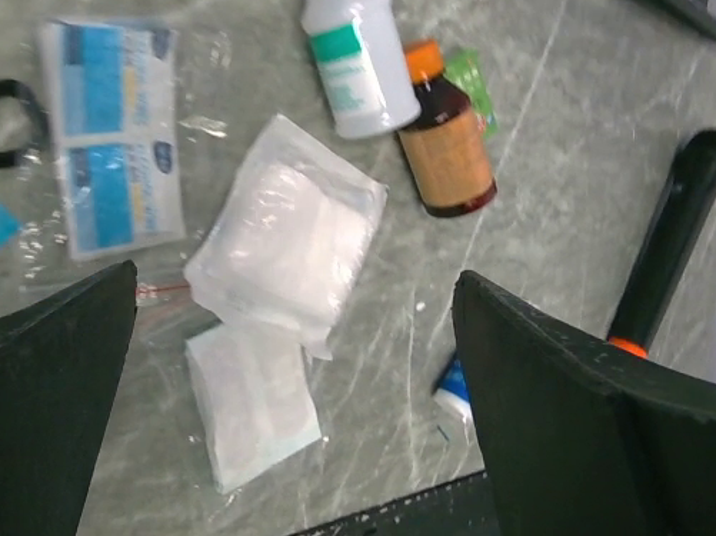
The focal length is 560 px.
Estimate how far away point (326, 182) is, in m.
0.297
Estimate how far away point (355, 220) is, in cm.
30.3
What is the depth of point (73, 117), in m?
0.219
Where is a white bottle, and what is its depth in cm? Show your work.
Location: (347, 20)
Opposite edges: (311, 43), (392, 16)
Size in pixels = sqrt((392 - 311)**2 + (43 - 16)**2) = 85 px
Physical size ~ 4.1 cm
Distance from the camera = focal length * physical size / size in pixels = 560 * 4.1 / 85 = 27.0 cm
